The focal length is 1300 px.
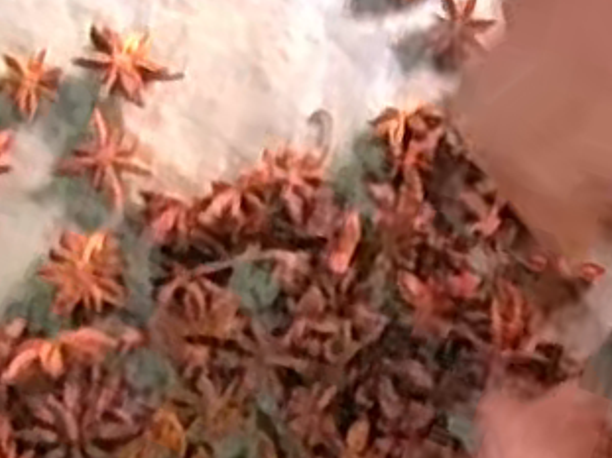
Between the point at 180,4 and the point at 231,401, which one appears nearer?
the point at 231,401

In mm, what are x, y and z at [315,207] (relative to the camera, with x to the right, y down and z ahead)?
(3, -7, 404)

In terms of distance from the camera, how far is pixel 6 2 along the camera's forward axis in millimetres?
439

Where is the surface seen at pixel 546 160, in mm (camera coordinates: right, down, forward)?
(56, -16, 302)

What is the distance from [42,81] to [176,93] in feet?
0.143

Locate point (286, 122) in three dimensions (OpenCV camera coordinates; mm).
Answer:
(-6, -35, 430)

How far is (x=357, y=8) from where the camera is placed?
437mm

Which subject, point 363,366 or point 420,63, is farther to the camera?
point 420,63

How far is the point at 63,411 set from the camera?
38.2 centimetres

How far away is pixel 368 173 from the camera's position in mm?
421

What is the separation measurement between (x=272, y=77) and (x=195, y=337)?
0.092 metres

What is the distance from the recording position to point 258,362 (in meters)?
0.399

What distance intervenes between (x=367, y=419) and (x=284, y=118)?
10.8cm

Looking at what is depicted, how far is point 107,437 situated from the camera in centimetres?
38.8

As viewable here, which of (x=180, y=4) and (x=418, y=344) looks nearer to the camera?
(x=418, y=344)

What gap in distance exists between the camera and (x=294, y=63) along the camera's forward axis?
0.433m

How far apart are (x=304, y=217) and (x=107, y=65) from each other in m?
0.081

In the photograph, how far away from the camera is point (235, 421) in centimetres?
39.8

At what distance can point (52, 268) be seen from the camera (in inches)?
15.79

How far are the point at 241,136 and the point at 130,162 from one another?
3.9 centimetres

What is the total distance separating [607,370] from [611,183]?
4.74 inches
